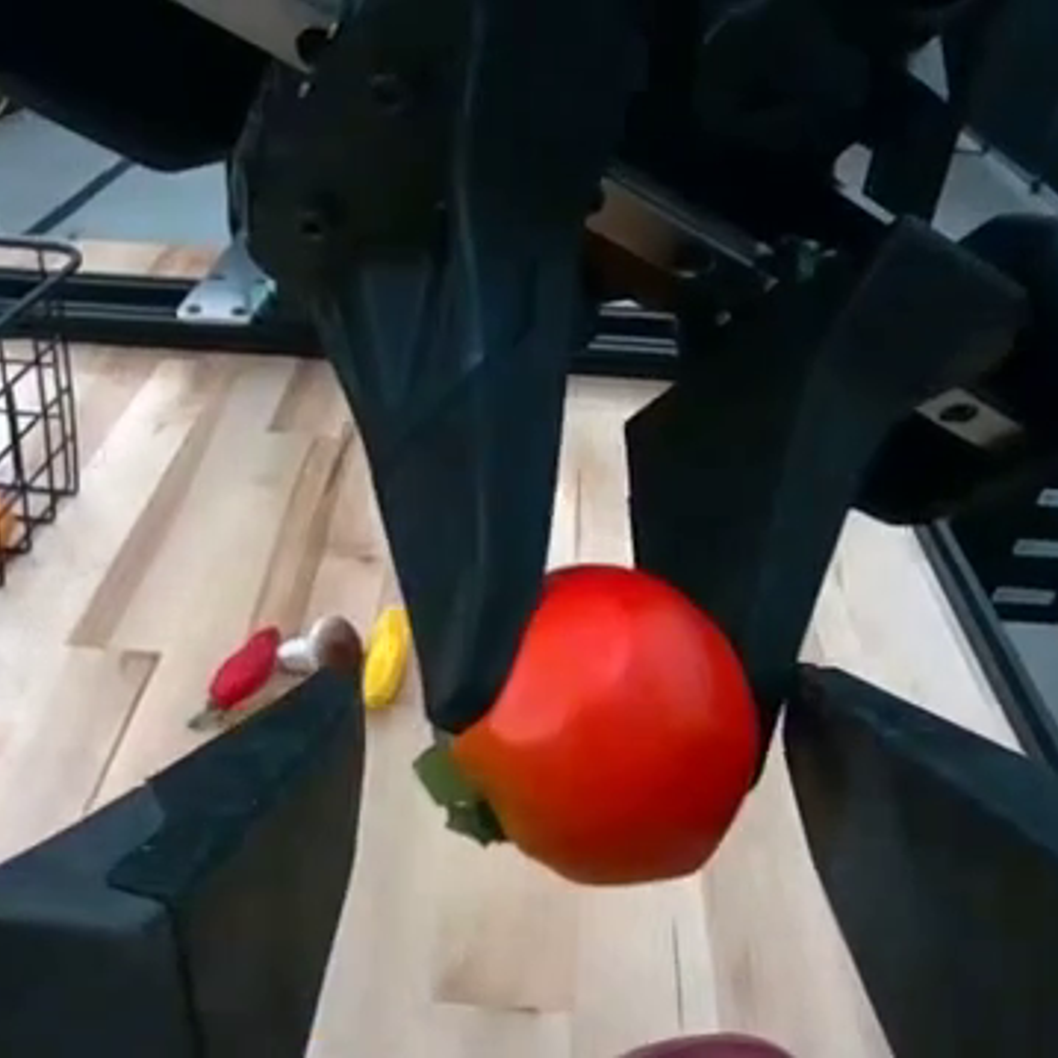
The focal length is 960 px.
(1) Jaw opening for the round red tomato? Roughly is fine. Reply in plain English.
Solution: Close to 3 cm.
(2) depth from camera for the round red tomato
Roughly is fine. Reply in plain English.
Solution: 9 cm, roughly.
